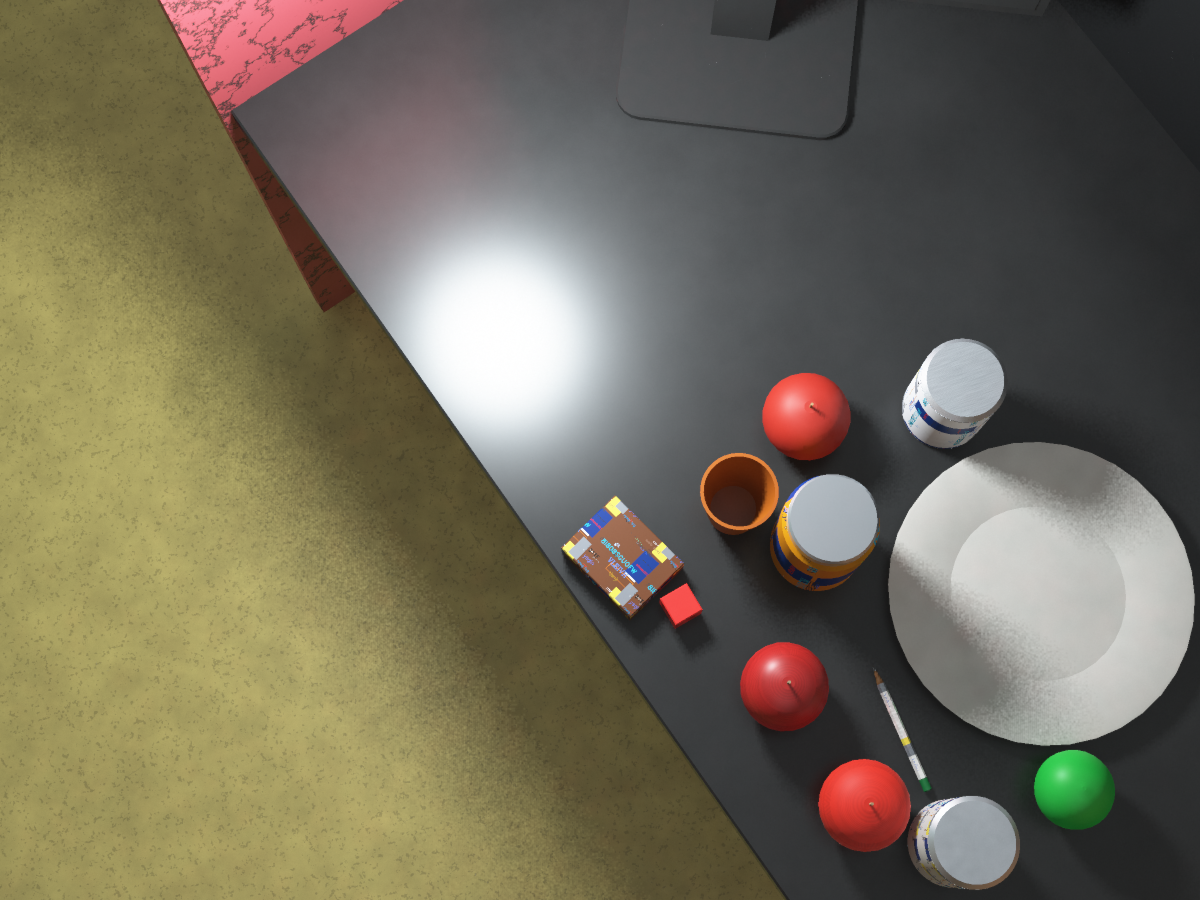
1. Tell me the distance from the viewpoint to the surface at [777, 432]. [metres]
1.58 meters.
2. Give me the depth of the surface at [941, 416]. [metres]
1.53 meters.
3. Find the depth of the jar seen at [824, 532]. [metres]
1.47 meters.
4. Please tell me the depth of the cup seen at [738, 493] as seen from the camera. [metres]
1.62 meters.
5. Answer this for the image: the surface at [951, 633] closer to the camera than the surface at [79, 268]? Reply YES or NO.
YES.
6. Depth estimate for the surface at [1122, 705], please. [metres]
1.56 meters.
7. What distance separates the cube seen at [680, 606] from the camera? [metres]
1.57 meters.
